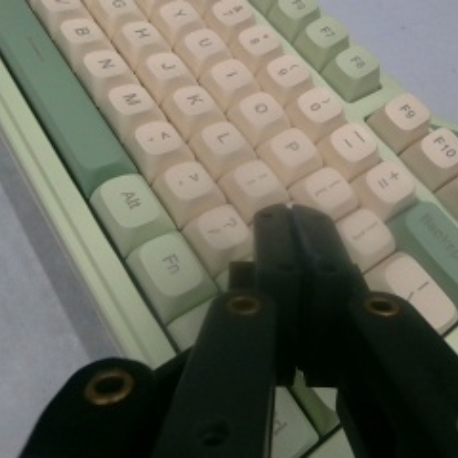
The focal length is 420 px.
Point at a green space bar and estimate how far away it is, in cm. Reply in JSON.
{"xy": [90, 151], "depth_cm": 12.7}
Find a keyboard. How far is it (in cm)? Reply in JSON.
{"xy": [189, 113], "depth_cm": 14.0}
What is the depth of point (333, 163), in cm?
14.3
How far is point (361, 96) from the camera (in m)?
0.162
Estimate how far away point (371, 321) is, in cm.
6.9
